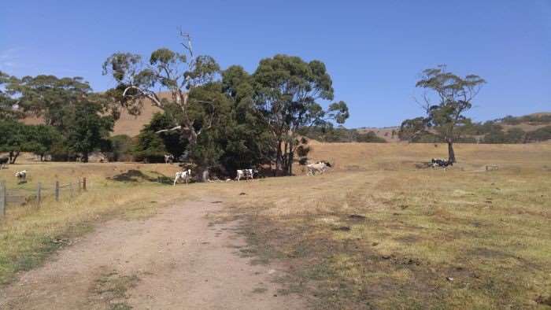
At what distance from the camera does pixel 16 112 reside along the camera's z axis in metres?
79.4

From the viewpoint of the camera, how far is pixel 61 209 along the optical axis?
779 inches

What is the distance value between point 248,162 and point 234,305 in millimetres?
44222

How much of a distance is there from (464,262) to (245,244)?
545 cm

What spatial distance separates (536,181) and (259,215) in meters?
16.0

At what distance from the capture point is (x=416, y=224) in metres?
14.7

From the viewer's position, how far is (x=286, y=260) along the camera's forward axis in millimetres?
10930

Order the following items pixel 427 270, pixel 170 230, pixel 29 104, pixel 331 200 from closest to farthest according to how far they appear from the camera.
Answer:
1. pixel 427 270
2. pixel 170 230
3. pixel 331 200
4. pixel 29 104

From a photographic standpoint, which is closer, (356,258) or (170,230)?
(356,258)

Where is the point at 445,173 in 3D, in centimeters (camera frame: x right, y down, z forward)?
(1180, 128, 3444)

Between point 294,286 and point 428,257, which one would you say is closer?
point 294,286

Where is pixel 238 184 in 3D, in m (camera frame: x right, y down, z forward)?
(-2.58, 2.08, 35.00)

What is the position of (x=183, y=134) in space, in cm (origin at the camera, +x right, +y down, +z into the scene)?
(-806, -176, 4372)

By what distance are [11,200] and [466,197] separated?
77.3 ft

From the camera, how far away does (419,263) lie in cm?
992

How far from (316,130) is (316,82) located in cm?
473

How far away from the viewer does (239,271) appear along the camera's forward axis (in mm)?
9922

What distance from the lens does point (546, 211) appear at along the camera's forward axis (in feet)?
54.6

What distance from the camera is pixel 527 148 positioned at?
70062 mm

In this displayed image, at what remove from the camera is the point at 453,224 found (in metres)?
14.6

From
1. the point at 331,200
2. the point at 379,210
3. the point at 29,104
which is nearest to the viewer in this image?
the point at 379,210

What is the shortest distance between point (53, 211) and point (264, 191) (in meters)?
12.0
